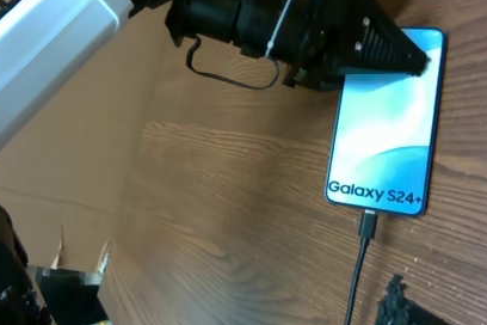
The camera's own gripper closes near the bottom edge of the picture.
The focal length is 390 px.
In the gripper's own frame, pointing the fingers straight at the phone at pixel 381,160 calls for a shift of 14.5cm right and 5.8cm down.
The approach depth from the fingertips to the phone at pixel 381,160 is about 23.1cm.
